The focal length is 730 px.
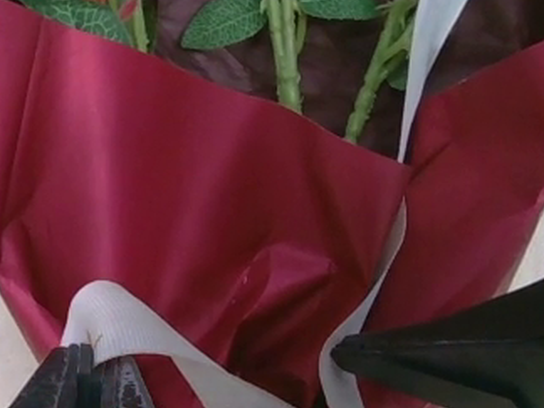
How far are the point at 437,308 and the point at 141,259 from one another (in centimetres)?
8.9

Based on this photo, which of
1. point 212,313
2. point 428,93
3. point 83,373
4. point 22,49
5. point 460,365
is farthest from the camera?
point 428,93

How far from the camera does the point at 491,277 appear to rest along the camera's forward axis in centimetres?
22.4

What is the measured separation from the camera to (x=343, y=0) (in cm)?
25.8

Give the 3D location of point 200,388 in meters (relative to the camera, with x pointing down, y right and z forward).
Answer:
(0.044, -0.017, 0.171)

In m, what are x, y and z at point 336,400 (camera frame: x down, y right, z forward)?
(0.057, 0.018, 0.214)

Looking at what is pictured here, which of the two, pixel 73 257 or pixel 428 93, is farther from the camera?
pixel 428 93

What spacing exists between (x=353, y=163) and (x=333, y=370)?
0.204 ft

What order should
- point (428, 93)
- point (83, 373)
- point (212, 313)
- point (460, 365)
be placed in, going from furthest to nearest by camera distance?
point (428, 93) > point (212, 313) > point (460, 365) > point (83, 373)

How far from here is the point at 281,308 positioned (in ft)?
0.734

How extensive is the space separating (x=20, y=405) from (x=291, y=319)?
0.133 metres

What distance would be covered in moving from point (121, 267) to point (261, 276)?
0.044 meters

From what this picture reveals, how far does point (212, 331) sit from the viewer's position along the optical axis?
22.4 cm

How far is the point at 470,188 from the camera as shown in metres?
0.231

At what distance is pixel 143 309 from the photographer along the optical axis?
0.158m

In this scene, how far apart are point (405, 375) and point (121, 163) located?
0.331 feet

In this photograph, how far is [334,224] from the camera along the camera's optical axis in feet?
0.679

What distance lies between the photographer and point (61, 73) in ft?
0.697

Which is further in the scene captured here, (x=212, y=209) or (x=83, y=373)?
(x=212, y=209)

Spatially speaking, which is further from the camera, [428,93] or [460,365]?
[428,93]

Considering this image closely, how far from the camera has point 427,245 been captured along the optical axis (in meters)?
0.228

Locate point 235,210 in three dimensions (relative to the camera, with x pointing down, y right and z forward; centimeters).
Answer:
(0.2, -1.1, 21.4)

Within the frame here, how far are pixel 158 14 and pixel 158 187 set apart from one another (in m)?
0.079
